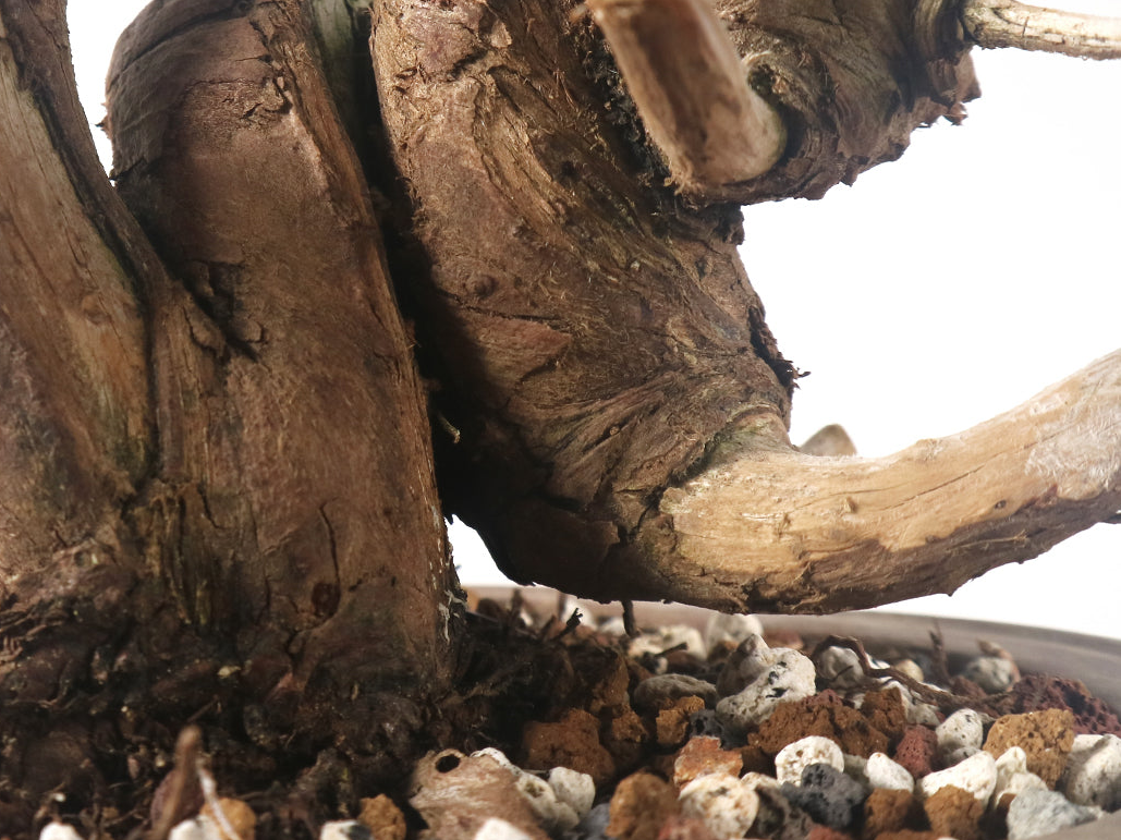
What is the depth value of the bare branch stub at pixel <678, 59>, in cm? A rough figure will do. 15
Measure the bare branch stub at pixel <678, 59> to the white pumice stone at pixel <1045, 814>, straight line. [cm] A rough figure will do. 8
